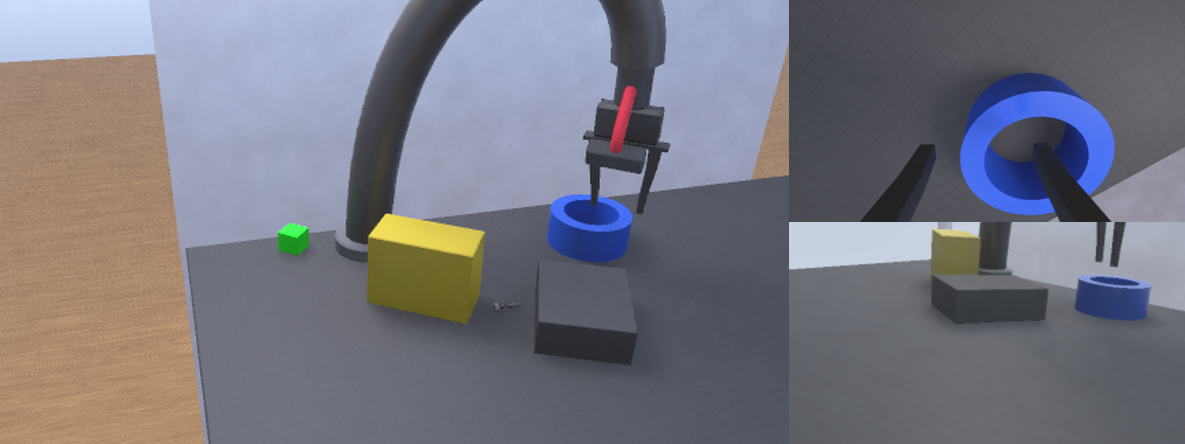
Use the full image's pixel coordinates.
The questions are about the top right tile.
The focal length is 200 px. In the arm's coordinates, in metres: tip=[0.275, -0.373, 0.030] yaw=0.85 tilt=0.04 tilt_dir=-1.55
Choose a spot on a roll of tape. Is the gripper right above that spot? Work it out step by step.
Roll of tape: pixel (1023, 177)
Where the gripper would land: (985, 124)
Error right in the picture ≈ 0.034 m
Error up in the picture ≈ -0.070 m
Picture right, in the arm's axes = (cos(yaw), sin(yaw)) = (cos(0.85), sin(0.85)) = (0.660, 0.751)
Picture up, in the arm's axes = (-sin(yaw), cos(yaw)) = (-0.751, 0.660)
Move = error right × picture right + error up × picture up = 0.034 × (0.660, 0.751) + (-0.070) × (-0.751, 0.660) = (0.075, -0.021) m
New position = tip + move = (0.275, -0.373) + (0.075, -0.021) = (0.350, -0.394) m
Distance to move = √(0.075² + (-0.021)²) = 0.078 m
Lined up (within 0.02 m)? 0.078 ≥ 0.02, so no
